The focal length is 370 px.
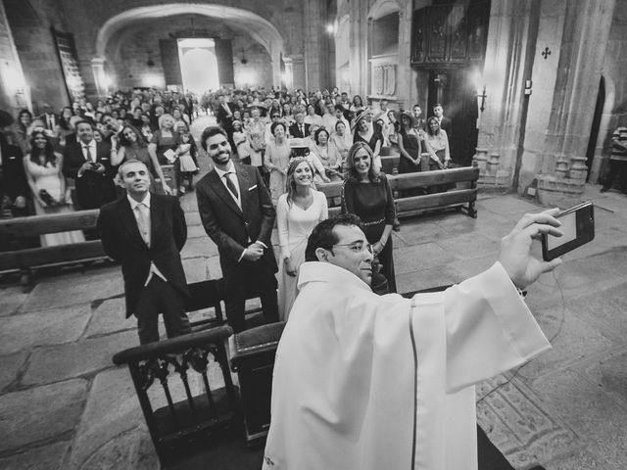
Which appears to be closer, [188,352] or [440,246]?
[188,352]

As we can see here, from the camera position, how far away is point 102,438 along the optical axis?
259 centimetres

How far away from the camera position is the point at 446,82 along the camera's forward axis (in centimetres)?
1098

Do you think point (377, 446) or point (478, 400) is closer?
point (377, 446)

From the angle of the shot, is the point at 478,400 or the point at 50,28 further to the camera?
the point at 50,28

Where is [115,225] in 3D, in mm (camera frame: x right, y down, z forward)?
(-1472, -69, 2760)

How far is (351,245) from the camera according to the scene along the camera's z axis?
1.64 meters

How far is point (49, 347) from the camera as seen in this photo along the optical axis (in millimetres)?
3605

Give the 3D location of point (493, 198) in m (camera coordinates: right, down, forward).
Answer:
(3.66, -0.75, 7.57)

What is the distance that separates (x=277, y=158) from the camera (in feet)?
20.2

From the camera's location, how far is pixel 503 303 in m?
1.00

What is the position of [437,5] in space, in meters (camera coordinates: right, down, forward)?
(3.38, -6.26, 10.14)

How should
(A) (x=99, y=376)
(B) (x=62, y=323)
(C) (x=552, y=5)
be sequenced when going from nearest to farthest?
1. (A) (x=99, y=376)
2. (B) (x=62, y=323)
3. (C) (x=552, y=5)

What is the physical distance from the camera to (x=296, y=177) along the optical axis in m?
3.24

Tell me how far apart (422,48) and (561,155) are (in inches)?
231

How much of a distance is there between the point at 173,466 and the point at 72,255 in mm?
3763

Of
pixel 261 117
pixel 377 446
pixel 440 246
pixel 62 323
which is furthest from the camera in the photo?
pixel 261 117

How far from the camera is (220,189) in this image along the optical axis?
3.04m

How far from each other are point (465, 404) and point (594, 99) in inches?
290

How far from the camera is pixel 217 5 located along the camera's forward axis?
21.2 meters

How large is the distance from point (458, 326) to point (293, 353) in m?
0.50

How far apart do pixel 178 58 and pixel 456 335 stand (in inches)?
1400

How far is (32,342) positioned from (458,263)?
4904mm
